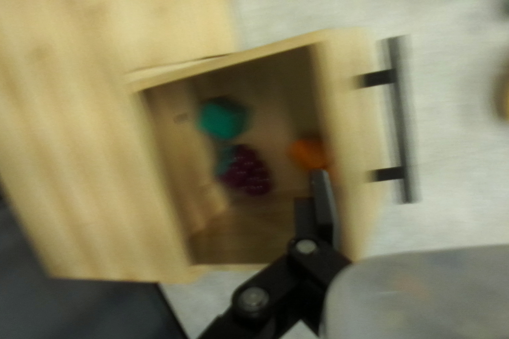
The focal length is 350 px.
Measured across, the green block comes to 4.9 centimeters.
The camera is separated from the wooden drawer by 21.9 centimeters.
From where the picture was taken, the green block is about 34.6 centimeters away.
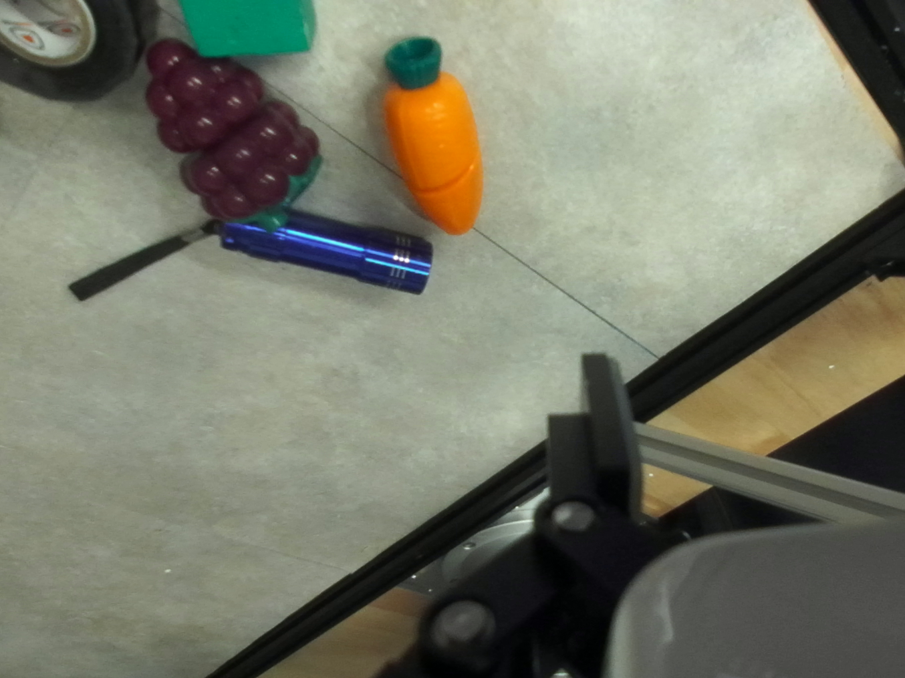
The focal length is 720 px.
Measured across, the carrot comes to 3.3 centimeters.
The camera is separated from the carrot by 27.1 centimeters.
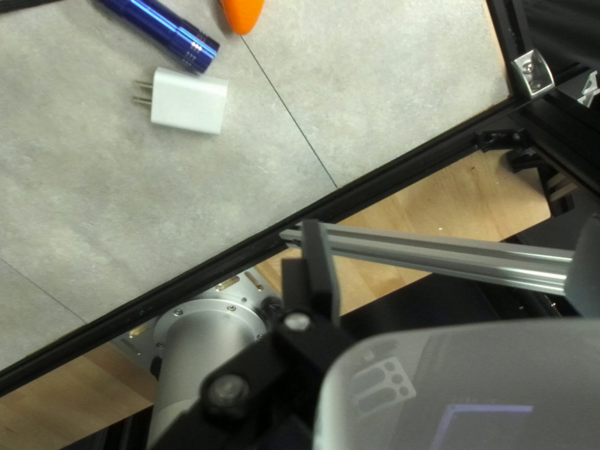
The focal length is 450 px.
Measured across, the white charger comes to 5.3 centimeters.
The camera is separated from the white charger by 32.5 centimeters.
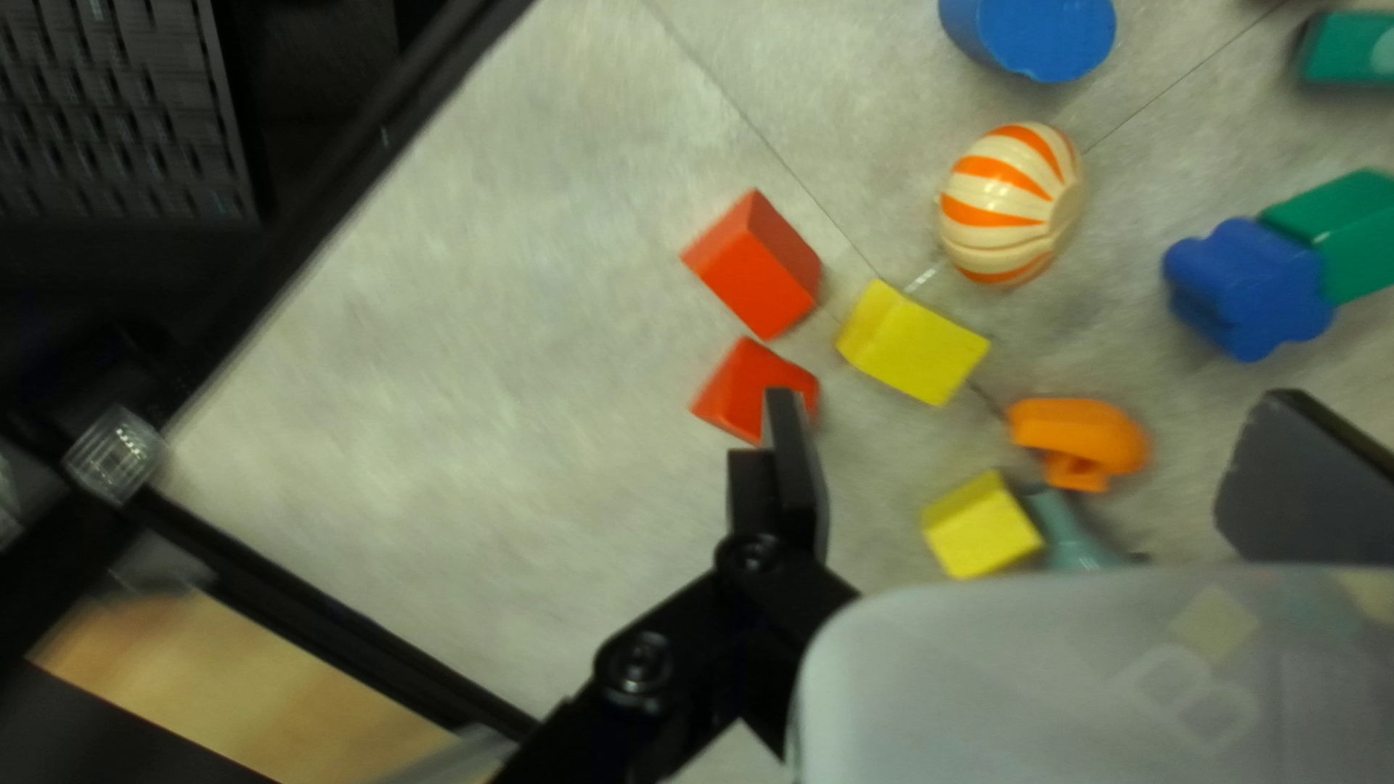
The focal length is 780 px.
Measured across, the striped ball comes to 4.3 centimeters.
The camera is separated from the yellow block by 28.9 centimeters.
